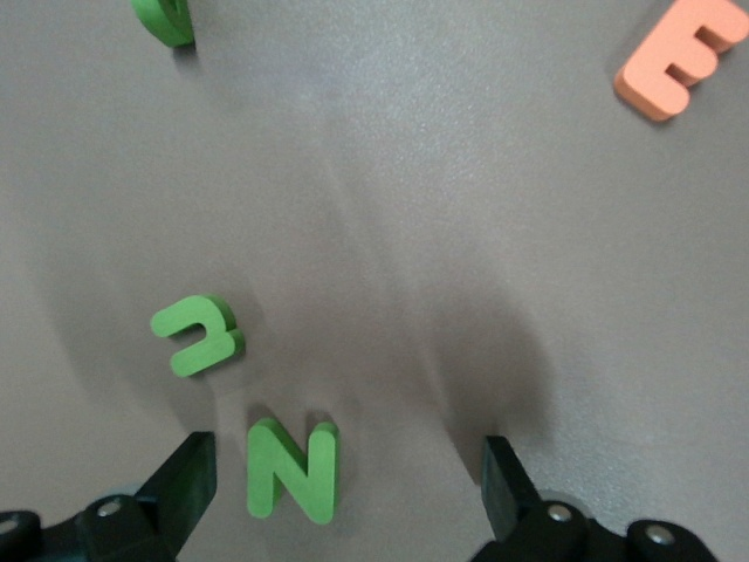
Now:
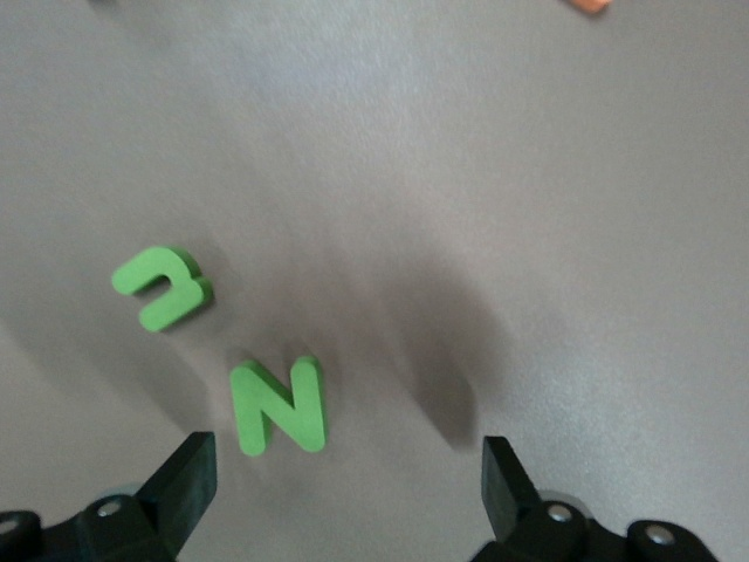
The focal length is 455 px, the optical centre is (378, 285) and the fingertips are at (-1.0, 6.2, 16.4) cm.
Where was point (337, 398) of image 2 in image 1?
[352, 471]
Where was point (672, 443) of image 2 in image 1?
out of view
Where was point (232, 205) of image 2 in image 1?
[276, 263]
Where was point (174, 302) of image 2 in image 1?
[206, 351]
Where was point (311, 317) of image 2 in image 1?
[339, 382]
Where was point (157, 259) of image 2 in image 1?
[196, 307]
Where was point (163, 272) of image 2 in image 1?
[199, 320]
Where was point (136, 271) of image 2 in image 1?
[175, 315]
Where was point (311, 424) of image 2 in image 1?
[322, 495]
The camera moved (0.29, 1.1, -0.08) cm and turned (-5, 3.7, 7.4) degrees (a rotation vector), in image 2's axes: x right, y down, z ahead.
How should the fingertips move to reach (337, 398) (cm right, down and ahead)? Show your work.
In image 1: (352, 471)
Lens distortion: small
Corrected for the turn = (352, 471) rotated by (5, -3.7, -7.4) degrees = (345, 430)
Shift in y = 430 - 398 = 32 px
Pixels from centre = 430 - 285 = 145 px
Depth = (focal length · move down - pixels from centre · move ahead) / shift = (455 · 1.1 - 145 · (-0.08)) / 32 = (500.5 - (-11.6)) / 32 = 512.1 / 32 = 16.0 cm
Right of the camera = (x - centre x) · depth / focal length = (337 - 378) · 16.0 / 455 = -1.4 cm
Down from the camera = (y - centre y) · depth / focal length = (398 - 285) · 16.0 / 455 = 4.0 cm
Offset = (right, down, depth) - fingertips = (-1.4, 4.0, 16.0) - (-1.0, 6.2, 16.4) = (-0.4, -2.2, -0.4) cm
Between the fingers? no
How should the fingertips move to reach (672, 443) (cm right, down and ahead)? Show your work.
In image 1: out of view, so can't triangulate
Estimated depth ≈ 16.0 cm
Right of the camera ≈ 10.5 cm
Down from the camera ≈ 5.6 cm
Offset = (right, down, depth) - fingertips = (10.5, 5.6, 16.0) - (-1.0, 6.2, 16.4) = (11.5, -0.6, -0.4) cm
Between the fingers? no
